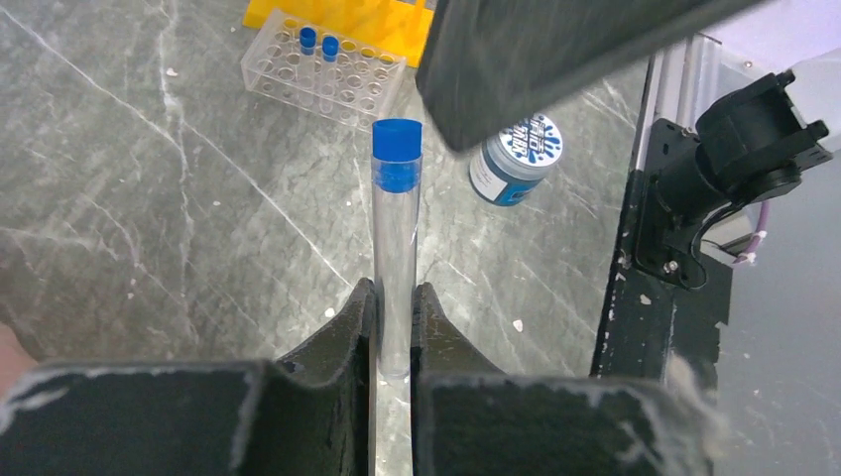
To place the blue-lidded jar near (512, 164) at the yellow tube rack near (387, 24), would a person move it down or up in the picture?
Answer:
up
Is 6.1 in of forward travel too little to carry the fingertips to the point where they line up with the yellow tube rack near (387, 24)?
Answer:
Yes
What is the camera-frame offset (left/right, up/down, forward/back) of the small blue cap near (395, 131) relative to the yellow tube rack near (387, 24)? I need it in inches. Use signs: + is left and down and forward.
Answer:
(-1.1, +7.9, -13.6)
versus the small blue cap near (395, 131), is the blue-lidded jar near (512, 164) farther or closer in camera depth?
Answer:
farther
gripper right or left of the blue-lidded jar near (512, 164)?
Answer:
left
